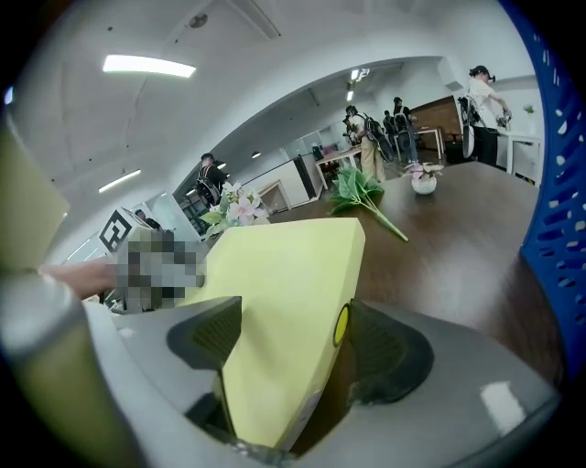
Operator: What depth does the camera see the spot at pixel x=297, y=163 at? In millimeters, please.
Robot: The camera is 2484 millimeters from the spot at pixel x=297, y=163.
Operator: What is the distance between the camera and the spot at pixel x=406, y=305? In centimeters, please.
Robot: It's roughly 12.2 centimeters from the lens.
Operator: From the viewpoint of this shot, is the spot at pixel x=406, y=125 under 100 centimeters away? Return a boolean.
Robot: false
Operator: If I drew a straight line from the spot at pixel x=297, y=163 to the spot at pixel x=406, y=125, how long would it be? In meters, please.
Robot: It's about 2.618 meters.
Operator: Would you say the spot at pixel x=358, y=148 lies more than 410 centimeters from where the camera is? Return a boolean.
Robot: false
